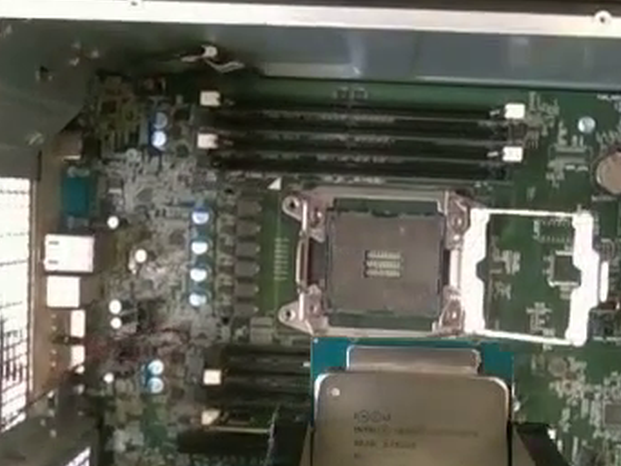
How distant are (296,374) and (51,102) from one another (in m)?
0.172

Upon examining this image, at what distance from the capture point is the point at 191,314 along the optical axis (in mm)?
371

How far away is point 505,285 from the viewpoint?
1.179 ft

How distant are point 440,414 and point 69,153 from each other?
0.832 feet

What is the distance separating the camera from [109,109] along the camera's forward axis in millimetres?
371

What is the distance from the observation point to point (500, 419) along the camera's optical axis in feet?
0.512

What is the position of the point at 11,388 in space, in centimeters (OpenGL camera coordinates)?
(-13.0, -6.8, -32.2)

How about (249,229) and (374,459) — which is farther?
(249,229)

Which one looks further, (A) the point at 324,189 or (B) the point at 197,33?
(A) the point at 324,189

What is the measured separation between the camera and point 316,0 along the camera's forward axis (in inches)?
8.36

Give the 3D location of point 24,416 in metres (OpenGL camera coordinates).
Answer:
(-0.130, -0.084, -0.336)

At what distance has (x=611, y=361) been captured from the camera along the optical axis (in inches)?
14.08

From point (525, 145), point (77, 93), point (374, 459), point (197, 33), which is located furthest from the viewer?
point (525, 145)

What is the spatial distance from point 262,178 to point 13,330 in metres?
0.135

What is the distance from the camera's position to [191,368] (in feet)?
1.216

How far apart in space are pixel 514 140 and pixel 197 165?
15.9 cm

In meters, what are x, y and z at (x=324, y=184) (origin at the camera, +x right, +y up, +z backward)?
(0.007, 0.025, -0.364)

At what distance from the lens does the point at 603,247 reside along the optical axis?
0.355 meters

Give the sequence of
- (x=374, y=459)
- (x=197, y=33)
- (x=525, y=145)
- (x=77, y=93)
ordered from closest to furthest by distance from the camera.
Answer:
(x=374, y=459)
(x=197, y=33)
(x=77, y=93)
(x=525, y=145)

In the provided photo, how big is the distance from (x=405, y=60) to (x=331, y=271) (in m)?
0.112

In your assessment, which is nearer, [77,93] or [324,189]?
[77,93]

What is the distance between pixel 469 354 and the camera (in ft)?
0.542

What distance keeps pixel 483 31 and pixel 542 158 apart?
160mm
